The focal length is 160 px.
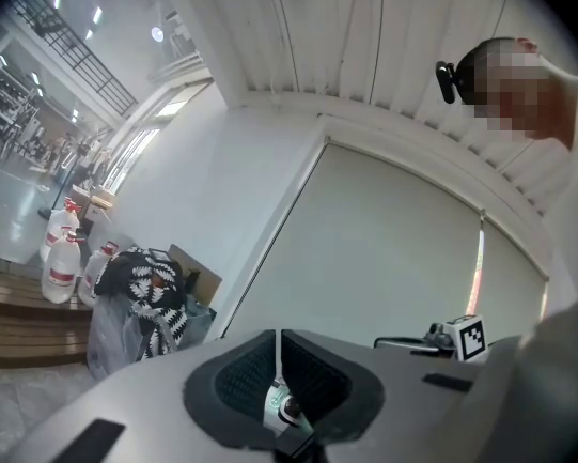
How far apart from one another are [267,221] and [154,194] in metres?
1.448

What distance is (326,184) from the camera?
140.5 cm

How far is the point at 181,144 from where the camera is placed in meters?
1.696

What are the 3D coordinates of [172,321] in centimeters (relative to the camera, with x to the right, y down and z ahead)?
(-50.9, 38.8, 53.4)

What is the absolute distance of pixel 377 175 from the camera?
4.491 feet

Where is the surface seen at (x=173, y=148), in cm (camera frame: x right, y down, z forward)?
(-148.1, -113.9, 171.3)

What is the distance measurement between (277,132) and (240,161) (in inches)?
18.56

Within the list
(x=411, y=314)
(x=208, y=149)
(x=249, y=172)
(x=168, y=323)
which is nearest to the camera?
(x=168, y=323)

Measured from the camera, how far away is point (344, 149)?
1.528 metres

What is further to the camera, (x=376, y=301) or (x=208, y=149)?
(x=208, y=149)

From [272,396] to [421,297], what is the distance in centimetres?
127.7

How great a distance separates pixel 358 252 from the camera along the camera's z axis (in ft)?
3.793

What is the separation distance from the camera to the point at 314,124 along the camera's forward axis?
56.27 inches

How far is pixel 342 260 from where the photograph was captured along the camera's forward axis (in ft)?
3.790

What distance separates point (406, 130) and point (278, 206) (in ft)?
4.463

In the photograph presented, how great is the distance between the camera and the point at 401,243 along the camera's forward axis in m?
1.130

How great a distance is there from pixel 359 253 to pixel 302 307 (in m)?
0.575

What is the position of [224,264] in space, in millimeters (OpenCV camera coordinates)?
(-440, 225, 1034)

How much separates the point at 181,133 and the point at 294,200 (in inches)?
77.29

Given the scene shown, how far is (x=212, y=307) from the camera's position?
93.3 centimetres

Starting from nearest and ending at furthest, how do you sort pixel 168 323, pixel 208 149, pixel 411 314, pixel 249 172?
pixel 168 323, pixel 411 314, pixel 249 172, pixel 208 149

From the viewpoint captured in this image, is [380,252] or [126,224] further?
[126,224]

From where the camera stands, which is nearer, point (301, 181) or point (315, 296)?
point (315, 296)
